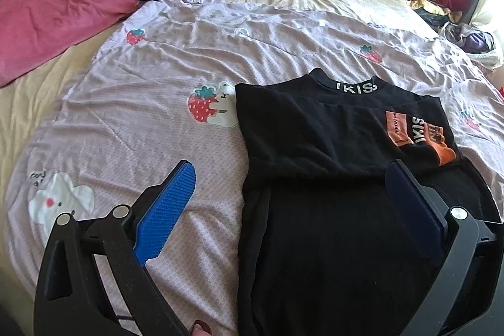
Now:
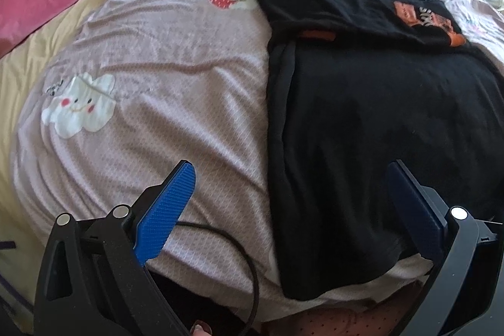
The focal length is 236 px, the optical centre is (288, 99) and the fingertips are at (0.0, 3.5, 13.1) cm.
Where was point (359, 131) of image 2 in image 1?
[323, 290]
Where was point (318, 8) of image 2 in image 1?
[300, 138]
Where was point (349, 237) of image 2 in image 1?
out of view
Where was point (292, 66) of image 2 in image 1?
[264, 223]
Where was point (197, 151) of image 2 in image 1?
[175, 297]
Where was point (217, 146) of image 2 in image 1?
[194, 298]
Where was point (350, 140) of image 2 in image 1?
[313, 298]
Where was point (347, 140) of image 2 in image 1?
[310, 298]
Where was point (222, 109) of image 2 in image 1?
[197, 265]
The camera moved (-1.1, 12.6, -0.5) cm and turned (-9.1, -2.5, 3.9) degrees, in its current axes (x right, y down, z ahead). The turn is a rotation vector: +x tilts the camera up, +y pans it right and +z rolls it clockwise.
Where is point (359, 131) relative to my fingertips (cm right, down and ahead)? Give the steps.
Same point in image 1: (323, 290)
Lens distortion: too large to triangulate
Depth: about 20.5 cm
Right of the camera: about 6.4 cm
Down from the camera: about 2.9 cm
From the fingertips = (right, down, depth) - fingertips = (6.4, 2.9, 20.5) - (0.0, 3.5, 13.1) = (6.4, -0.6, 7.4) cm
Is that point where the fingertips would close? no
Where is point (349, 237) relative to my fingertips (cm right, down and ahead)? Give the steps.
Same point in image 1: out of view, so can't triangulate
Depth: about 15.8 cm
Right of the camera: about 4.8 cm
Down from the camera: about 10.9 cm
From the fingertips = (right, down, depth) - fingertips = (4.8, 10.9, 15.8) - (0.0, 3.5, 13.1) = (4.8, 7.4, 2.7) cm
Is that point where the fingertips would close? no
